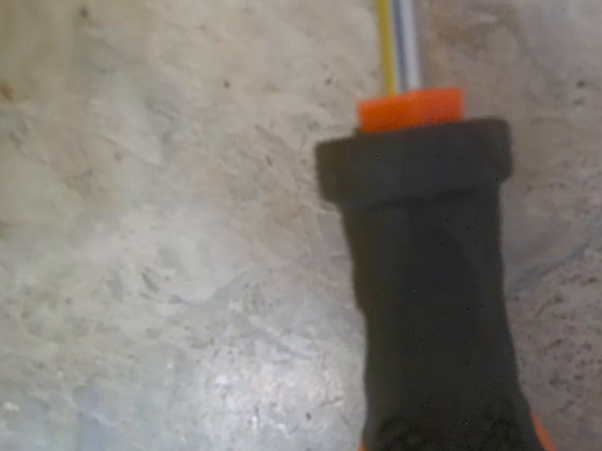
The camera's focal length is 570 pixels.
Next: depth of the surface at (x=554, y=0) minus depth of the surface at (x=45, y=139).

-34 millimetres

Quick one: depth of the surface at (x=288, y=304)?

98 millimetres

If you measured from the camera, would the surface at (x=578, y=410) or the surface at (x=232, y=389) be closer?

the surface at (x=578, y=410)

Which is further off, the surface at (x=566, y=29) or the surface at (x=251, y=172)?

the surface at (x=251, y=172)

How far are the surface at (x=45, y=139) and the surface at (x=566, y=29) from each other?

82 millimetres

